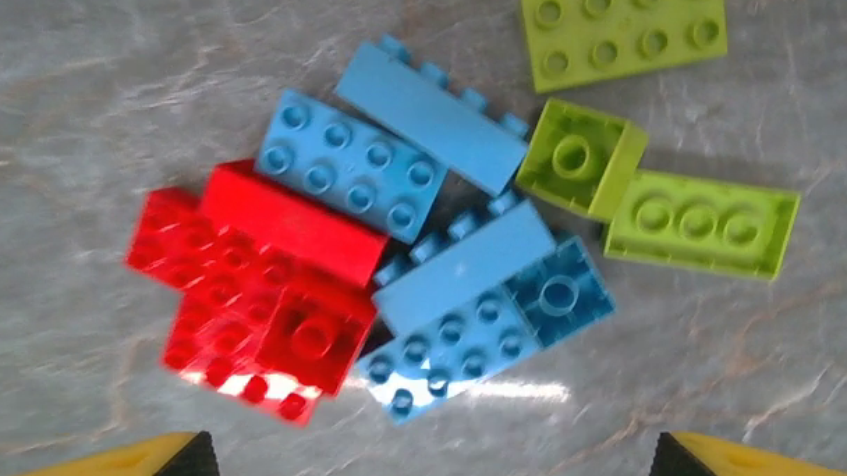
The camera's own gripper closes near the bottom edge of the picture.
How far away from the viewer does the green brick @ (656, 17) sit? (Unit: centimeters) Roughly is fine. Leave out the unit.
18
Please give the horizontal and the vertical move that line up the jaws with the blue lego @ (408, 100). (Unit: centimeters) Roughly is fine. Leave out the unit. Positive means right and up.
[-1, +4]
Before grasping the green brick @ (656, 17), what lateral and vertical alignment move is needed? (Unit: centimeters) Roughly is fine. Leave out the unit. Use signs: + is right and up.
[+7, +6]
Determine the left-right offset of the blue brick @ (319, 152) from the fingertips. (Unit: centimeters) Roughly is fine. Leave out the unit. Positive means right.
-4
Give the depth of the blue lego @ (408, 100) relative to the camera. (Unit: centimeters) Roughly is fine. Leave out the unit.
17
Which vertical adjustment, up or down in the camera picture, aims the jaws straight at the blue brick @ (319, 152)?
up
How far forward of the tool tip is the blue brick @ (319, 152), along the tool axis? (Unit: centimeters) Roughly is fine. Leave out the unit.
12
